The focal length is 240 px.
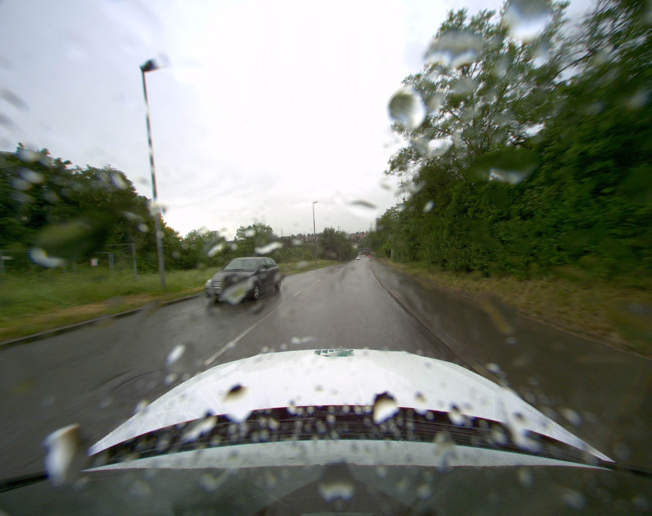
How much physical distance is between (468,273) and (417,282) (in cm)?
291

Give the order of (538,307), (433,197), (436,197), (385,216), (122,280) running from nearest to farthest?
(538,307) → (122,280) → (436,197) → (433,197) → (385,216)

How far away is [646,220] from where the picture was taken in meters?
4.15

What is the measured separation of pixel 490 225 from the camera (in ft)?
26.2

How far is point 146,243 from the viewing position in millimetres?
23015

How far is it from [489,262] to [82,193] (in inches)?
1022

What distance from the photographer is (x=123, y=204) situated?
2179 centimetres

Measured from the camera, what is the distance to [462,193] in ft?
32.2

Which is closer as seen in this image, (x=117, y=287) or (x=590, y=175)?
(x=590, y=175)

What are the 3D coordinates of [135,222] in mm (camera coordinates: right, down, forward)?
(-16918, -2881, 21164)

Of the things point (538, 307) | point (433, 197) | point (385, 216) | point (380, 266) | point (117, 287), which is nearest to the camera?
point (538, 307)

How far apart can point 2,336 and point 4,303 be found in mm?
2007

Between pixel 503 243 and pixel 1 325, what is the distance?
40.9ft

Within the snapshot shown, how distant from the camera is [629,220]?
4.41 metres

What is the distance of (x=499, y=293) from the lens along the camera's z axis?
22.2ft

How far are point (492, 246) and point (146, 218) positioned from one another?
32.4 metres

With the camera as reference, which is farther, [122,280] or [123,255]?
[123,255]

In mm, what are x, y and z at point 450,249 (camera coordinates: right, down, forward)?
(5456, -323, 11071)

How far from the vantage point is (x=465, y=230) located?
9.73 m

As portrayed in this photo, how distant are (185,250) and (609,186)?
135 feet

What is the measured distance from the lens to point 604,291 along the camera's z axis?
4510 mm

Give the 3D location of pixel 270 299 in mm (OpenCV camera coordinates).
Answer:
(-2236, 1556, 9008)

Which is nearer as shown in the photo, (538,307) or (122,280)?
(538,307)
